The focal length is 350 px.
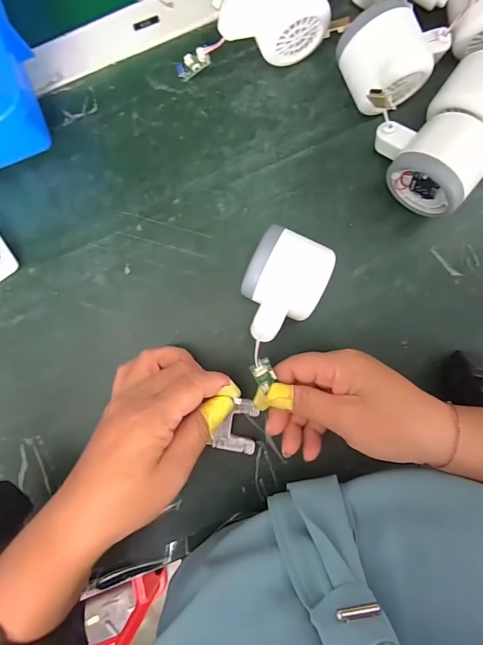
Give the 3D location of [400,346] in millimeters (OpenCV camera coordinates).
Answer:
(132, 20, 289)

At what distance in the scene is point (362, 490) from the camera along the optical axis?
25.2 centimetres

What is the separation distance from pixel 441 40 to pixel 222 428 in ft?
1.15

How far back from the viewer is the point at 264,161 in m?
0.30

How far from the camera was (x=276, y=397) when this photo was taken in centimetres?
25.5

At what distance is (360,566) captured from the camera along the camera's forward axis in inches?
8.65

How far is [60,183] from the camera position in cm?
30.7

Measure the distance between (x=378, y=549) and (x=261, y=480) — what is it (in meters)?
0.10

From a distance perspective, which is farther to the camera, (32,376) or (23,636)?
(32,376)

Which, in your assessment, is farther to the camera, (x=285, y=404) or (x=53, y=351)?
(x=53, y=351)

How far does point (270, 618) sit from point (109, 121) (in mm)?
378

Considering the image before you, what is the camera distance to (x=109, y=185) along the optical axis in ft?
1.00

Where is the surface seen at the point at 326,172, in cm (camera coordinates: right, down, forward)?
(7.3, -12.8, 29.2)

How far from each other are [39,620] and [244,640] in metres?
0.12

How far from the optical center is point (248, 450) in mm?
285

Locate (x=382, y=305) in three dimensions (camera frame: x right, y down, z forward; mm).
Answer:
(118, -15, 290)

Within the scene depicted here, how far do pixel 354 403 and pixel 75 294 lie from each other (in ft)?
0.78

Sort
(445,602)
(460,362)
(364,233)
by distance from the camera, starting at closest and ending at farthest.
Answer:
(445,602) → (460,362) → (364,233)

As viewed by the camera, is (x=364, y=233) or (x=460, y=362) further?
(x=364, y=233)

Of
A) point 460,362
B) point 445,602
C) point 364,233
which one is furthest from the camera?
point 364,233

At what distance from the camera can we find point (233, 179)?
11.77 inches

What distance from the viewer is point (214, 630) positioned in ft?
0.68

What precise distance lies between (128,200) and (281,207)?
0.13 meters
